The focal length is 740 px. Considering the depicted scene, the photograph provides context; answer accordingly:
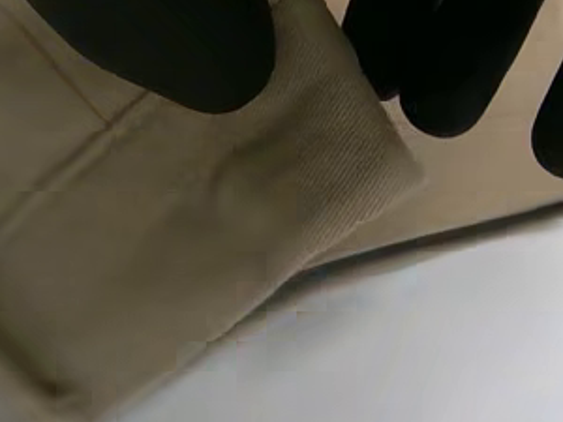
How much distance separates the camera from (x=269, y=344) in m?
0.240

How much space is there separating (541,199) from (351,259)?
0.117m

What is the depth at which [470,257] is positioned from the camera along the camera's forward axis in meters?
0.297

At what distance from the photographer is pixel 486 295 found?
29.6cm

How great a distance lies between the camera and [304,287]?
0.830ft

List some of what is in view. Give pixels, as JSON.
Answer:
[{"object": "garment", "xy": [134, 220]}]

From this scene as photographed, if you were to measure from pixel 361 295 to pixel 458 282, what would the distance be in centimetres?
4.9

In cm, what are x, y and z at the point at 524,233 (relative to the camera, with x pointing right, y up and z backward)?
(10.7, -1.0, -31.9)

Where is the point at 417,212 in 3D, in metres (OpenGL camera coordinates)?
(0.054, -0.001, -0.290)

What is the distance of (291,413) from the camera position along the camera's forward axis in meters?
0.236

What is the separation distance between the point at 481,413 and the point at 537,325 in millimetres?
52

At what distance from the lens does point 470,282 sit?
0.961 ft

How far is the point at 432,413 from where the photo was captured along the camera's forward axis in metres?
0.264

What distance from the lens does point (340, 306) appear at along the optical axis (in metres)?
0.258

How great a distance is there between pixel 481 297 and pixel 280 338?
0.095m
